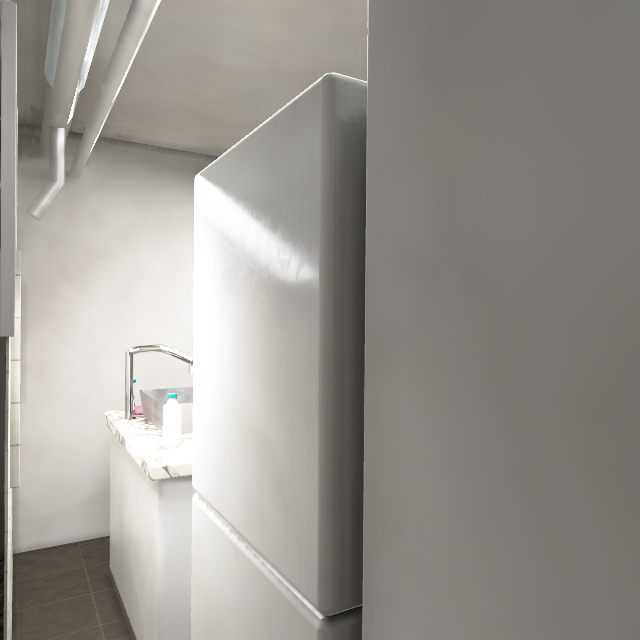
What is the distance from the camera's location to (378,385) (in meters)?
0.74

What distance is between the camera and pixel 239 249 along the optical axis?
1099 mm

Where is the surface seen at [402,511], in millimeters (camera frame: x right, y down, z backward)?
(110, 255, -695)

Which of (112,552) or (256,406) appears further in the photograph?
(112,552)

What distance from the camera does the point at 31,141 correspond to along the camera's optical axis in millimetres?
2911

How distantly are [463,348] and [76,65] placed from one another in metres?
1.86

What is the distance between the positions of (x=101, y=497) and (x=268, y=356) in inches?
104.11

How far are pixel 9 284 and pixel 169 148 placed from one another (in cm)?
244.5

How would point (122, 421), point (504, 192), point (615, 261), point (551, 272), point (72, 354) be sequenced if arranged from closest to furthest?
point (615, 261) < point (551, 272) < point (504, 192) < point (122, 421) < point (72, 354)

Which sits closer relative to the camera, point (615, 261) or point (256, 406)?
point (615, 261)

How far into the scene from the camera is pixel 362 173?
82.6cm

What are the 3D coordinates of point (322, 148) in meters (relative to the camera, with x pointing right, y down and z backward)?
(0.004, -0.264, -0.805)

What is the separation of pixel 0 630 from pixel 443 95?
2658 mm

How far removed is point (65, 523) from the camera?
9.878 ft

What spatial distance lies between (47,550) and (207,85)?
8.632 ft

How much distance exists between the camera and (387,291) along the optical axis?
0.72 metres

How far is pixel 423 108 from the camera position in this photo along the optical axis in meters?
0.66

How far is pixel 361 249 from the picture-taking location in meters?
0.83

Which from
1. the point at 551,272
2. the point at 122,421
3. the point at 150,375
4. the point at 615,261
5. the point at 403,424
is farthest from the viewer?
the point at 150,375

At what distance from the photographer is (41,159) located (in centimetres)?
293.6

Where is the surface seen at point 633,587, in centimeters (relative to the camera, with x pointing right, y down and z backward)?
(26.1, 22.3, -43.5)

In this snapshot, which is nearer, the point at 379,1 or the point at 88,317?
the point at 379,1

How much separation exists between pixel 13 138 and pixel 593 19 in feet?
3.56
